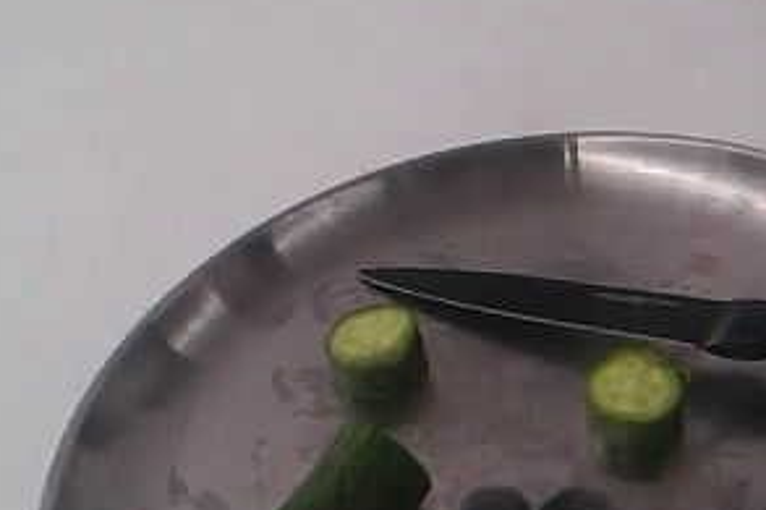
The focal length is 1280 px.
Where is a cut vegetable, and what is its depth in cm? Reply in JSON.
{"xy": [636, 388], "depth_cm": 33.1}
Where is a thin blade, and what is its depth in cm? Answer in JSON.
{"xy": [607, 309], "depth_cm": 36.4}
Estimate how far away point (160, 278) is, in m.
0.408
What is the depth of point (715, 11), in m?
0.523
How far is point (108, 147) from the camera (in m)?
0.477
